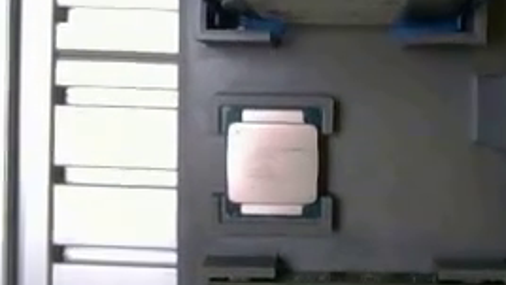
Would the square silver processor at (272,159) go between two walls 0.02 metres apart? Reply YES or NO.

NO

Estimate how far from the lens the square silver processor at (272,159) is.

The square silver processor at (272,159) appears at a camera distance of 34.6 centimetres.

